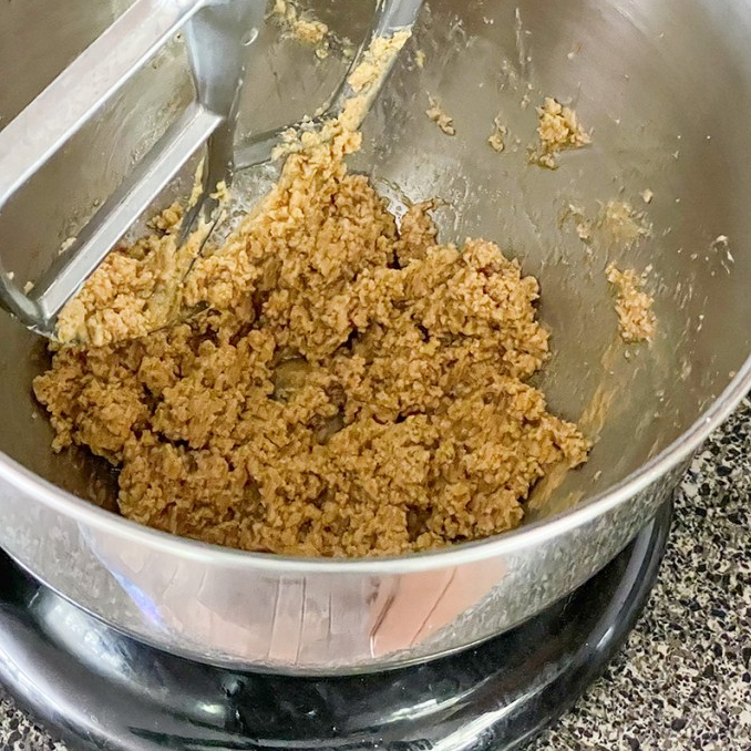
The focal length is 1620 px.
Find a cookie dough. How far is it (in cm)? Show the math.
Position in the image: (316, 379)
Edge pixels: (48, 370), (588, 442)
Size in pixels = √((588 - 48)² + (442 - 370)²) = 545 px
Real size ≈ 14.5 cm
Depth = focal length · real size / size in pixels = 1620 · 14.5 / 545 = 43.1 cm
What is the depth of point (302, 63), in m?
0.453
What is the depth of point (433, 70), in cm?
44.8
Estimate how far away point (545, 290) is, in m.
0.450
